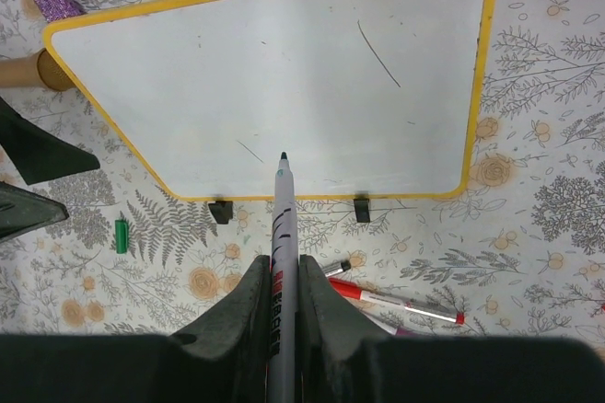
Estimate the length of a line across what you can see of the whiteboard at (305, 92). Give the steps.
Physical size: about 29.7 cm
Edge pixels: (87, 96), (480, 90)
Size in pixels = sqrt((480 - 87)^2 + (96 - 90)^2) = 393 px
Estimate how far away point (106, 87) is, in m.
0.314
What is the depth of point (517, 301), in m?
0.369
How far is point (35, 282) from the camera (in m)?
0.557
